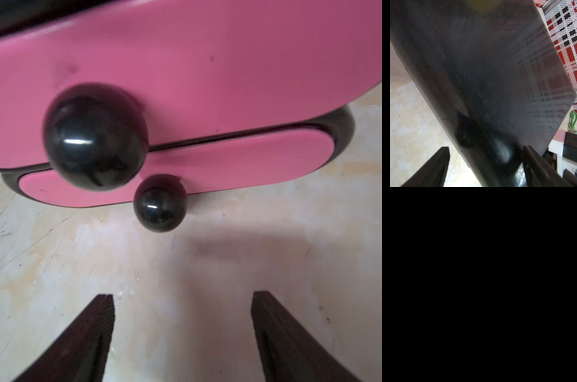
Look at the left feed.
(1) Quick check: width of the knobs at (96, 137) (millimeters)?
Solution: 30 mm.
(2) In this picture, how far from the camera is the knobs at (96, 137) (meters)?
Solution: 0.06 m.
